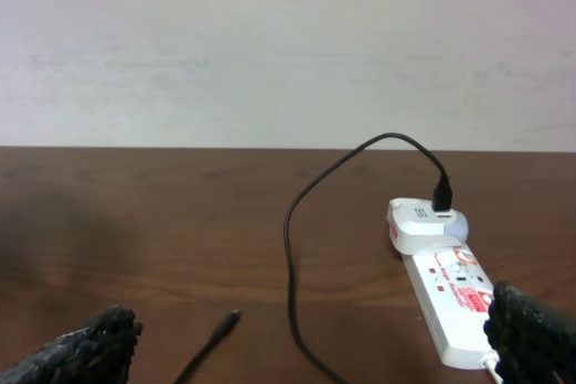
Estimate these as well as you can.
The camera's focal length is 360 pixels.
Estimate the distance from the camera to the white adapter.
0.292 meters
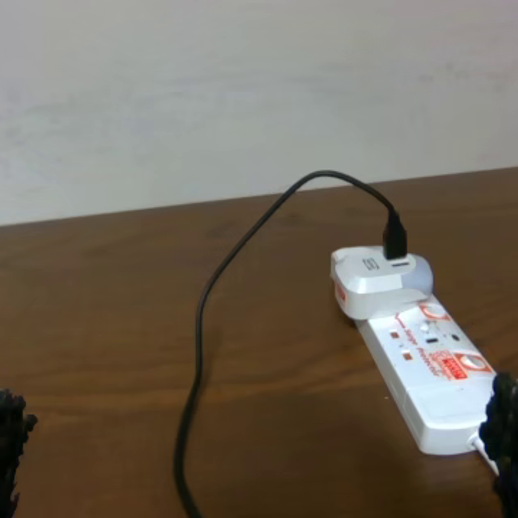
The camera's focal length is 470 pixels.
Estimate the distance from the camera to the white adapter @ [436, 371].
0.291 meters
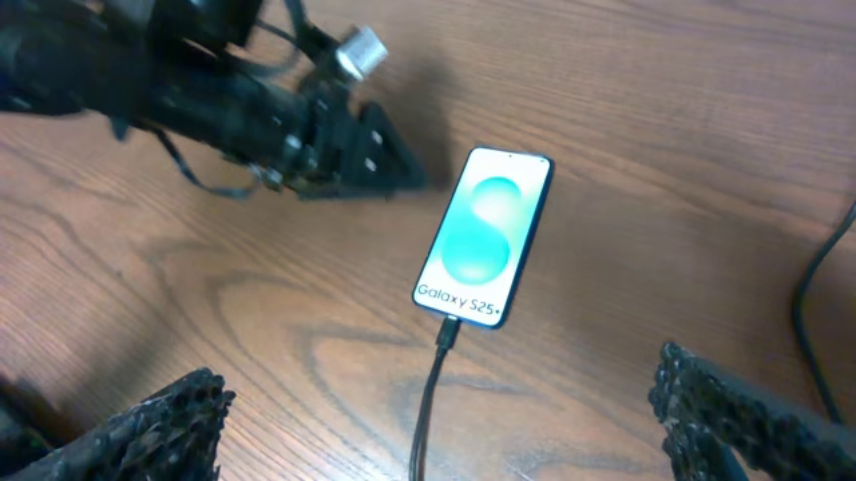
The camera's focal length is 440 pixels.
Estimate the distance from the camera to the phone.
0.355 meters
